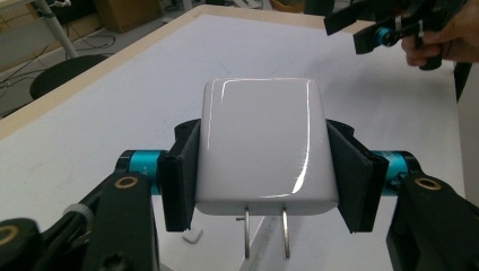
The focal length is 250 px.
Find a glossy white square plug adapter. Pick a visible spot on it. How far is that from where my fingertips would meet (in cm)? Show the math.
Where the fingertips would meet: at (260, 151), depth ~ 11.4 cm
Glossy white square plug adapter: at (267, 171), depth ~ 7.2 cm
Forward = object depth - fingertip depth = 7.2 - 11.4 = -4.2 cm
Right of the fingertips ~ -0.1 cm
Down from the fingertips ~ 0.3 cm
Total distance = sqrt(forward**2 + right**2 + down**2) = sqrt((-4.2)**2 + (-0.1)**2 + 0.3**2) = 4.2 cm
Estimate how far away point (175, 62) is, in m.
0.429
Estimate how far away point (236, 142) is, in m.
0.077
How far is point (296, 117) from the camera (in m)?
0.080
